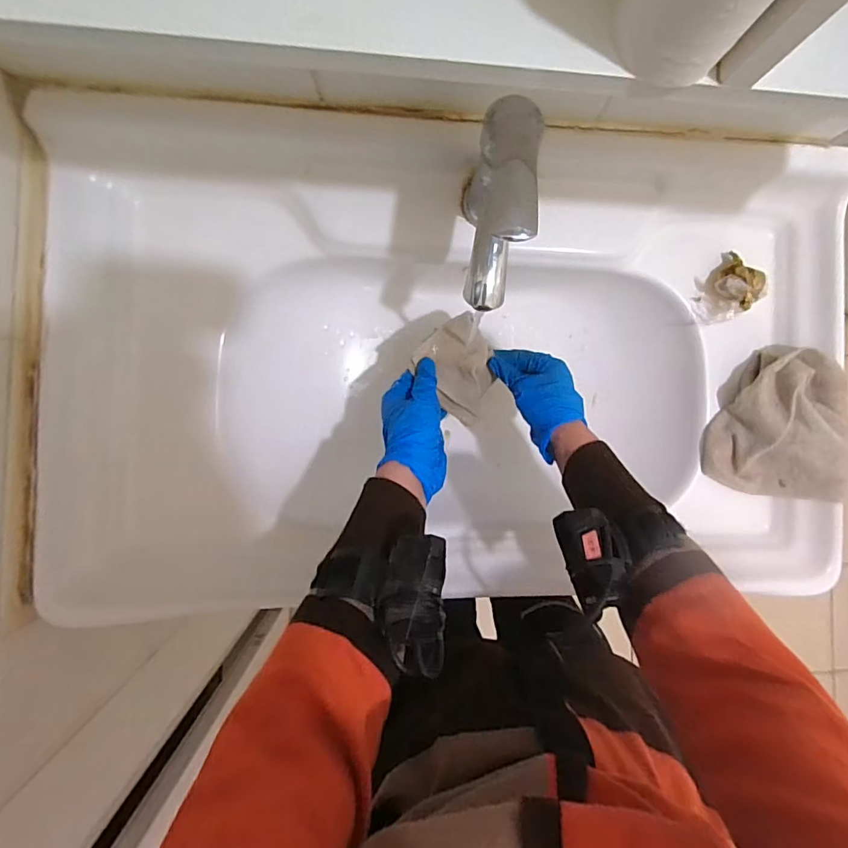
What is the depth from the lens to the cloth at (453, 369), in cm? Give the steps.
Opposite edges: (469, 310), (469, 427)
True span across the line of sight ≈ 13.0 cm
Span in the image = 427 - 310 = 117 px
Focal length ≈ 480 px
Distance from the camera = focal length × true span / span in the image = 480 × 13.0 / 117 = 53.3 cm
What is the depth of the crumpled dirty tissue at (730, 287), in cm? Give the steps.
Opposite edges: (753, 267), (699, 322)
True span across the line of sight ≈ 8.7 cm
Span in the image = √((753 - 699)² + (322 - 267)²) = 77 px
Distance from the camera = focal length × true span / span in the image = 480 × 8.7 / 77 = 54.2 cm
